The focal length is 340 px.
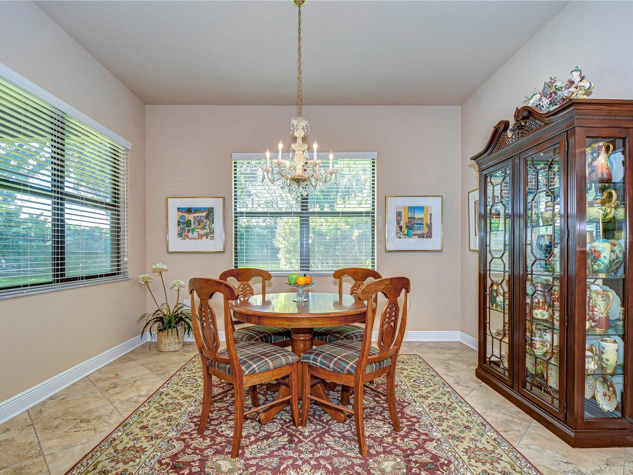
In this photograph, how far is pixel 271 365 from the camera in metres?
2.08

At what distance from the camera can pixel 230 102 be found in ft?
14.0

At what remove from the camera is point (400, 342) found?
2.24 metres

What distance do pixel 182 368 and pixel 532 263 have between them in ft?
10.3

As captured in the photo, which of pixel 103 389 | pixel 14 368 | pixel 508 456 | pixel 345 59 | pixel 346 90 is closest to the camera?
pixel 508 456

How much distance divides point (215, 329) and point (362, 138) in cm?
316

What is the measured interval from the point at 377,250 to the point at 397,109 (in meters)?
1.82

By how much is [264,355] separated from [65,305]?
195 cm

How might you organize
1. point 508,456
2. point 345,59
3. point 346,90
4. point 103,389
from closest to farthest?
point 508,456
point 103,389
point 345,59
point 346,90

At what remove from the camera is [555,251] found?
7.43ft

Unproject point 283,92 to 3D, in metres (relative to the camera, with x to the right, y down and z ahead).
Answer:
(-0.39, -1.68, 3.98)

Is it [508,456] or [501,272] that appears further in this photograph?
[501,272]

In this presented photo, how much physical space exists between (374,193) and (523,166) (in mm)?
1981

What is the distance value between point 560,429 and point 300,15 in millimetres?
3340

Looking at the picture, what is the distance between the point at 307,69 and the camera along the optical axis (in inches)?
136

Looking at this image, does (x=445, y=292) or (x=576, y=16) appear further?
(x=445, y=292)

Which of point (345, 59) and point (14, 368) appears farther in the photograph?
point (345, 59)

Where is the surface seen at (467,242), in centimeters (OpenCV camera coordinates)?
(183, 6, 420)

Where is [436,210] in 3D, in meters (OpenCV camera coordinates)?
(1.51, -0.34, 4.36)

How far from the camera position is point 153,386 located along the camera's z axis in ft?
9.40

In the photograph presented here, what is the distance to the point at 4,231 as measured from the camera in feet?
7.55

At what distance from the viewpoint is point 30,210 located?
2.51 meters

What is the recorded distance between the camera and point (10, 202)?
7.68ft
